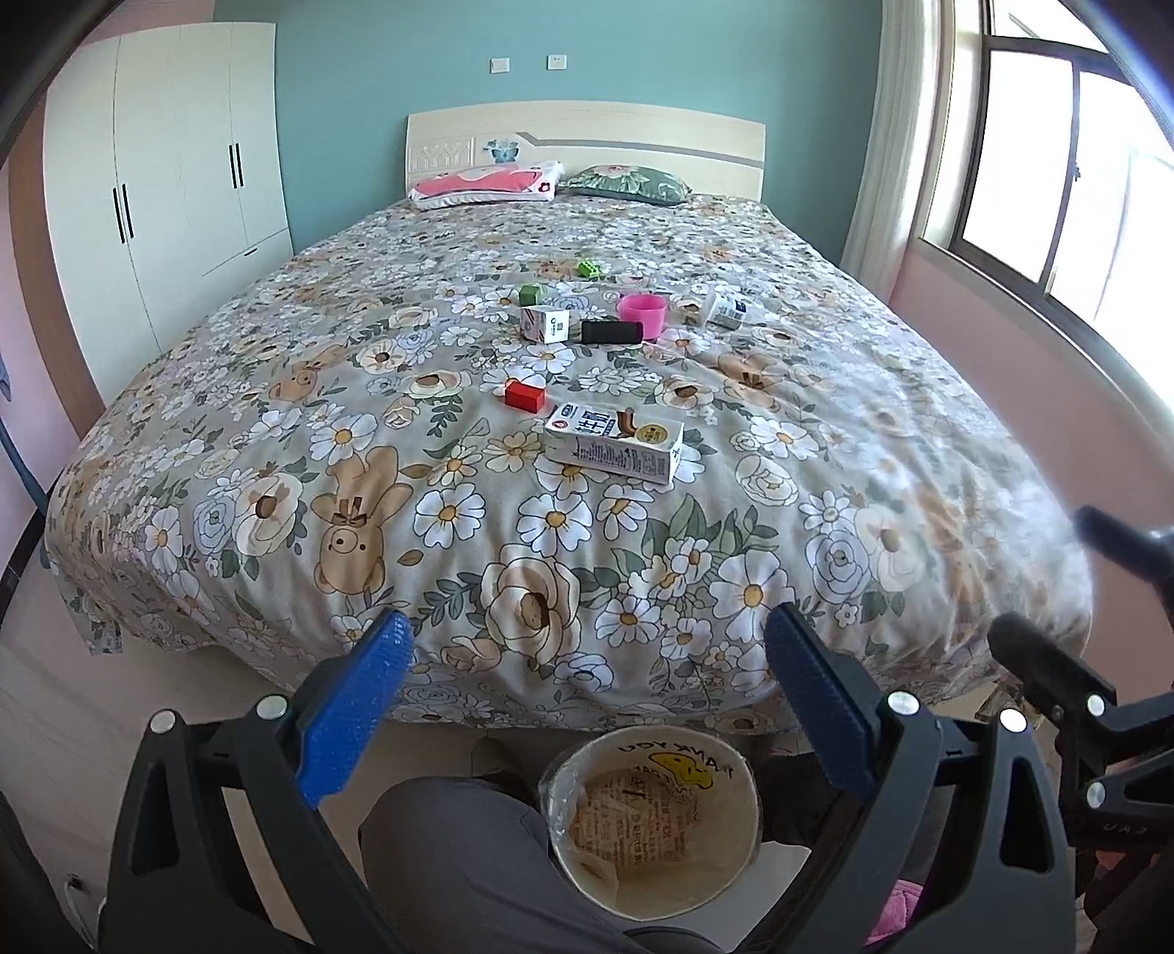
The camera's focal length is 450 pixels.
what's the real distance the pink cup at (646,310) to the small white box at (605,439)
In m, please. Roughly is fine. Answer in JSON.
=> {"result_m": 0.34}
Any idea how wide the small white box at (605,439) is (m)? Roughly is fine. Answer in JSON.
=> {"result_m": 0.06}
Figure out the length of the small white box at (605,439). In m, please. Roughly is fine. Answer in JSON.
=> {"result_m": 0.12}
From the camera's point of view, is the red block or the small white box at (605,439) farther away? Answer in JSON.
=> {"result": "red block"}
